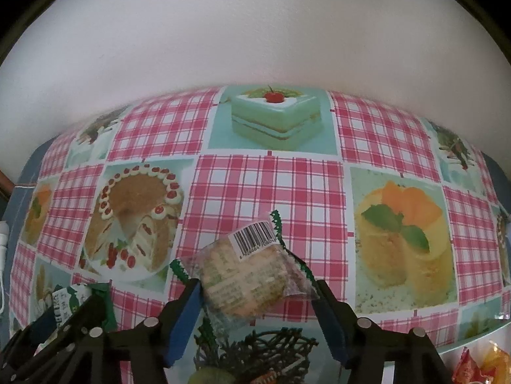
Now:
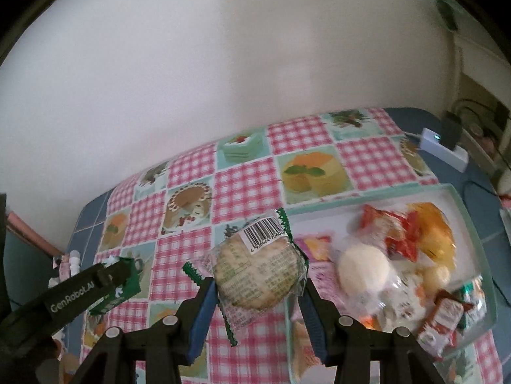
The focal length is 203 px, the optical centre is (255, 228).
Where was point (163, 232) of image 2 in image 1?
[82, 263]
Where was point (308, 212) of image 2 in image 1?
hidden
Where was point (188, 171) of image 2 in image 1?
[149, 133]
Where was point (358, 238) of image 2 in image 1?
out of view
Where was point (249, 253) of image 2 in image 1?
moved
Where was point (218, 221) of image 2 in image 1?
hidden
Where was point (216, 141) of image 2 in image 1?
[223, 86]
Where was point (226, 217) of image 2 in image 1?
hidden
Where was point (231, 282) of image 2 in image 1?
moved
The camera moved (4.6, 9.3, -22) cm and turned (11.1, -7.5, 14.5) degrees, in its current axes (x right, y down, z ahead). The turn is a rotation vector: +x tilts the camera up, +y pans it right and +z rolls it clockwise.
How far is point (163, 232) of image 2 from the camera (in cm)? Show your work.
Same point in image 1: (82, 263)
Lens distortion: too large to triangulate
Depth ≈ 37.0 cm
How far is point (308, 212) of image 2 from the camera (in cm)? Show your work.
Same point in image 1: hidden, so can't triangulate
Depth ≈ 27.3 cm
